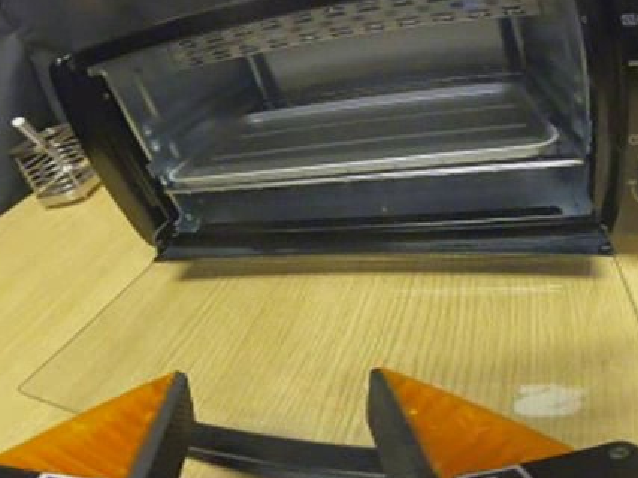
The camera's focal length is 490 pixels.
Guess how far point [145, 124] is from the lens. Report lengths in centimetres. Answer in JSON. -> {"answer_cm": 30.6}
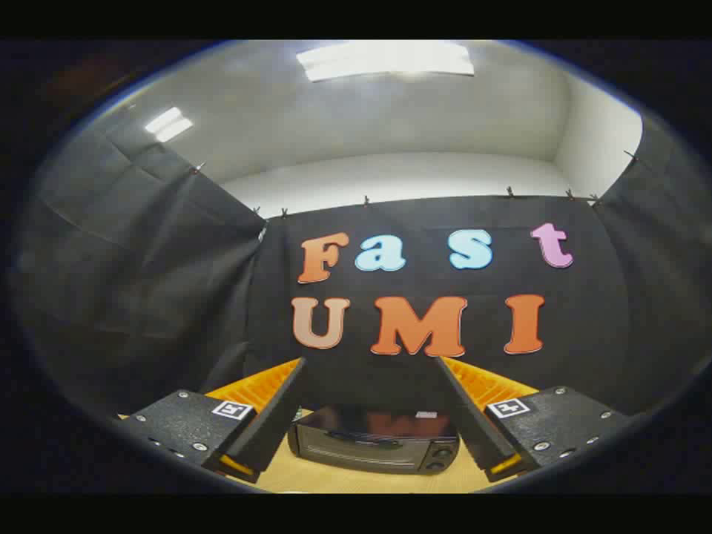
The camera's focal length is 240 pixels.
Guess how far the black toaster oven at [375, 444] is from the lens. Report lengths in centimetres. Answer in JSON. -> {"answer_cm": 42.2}
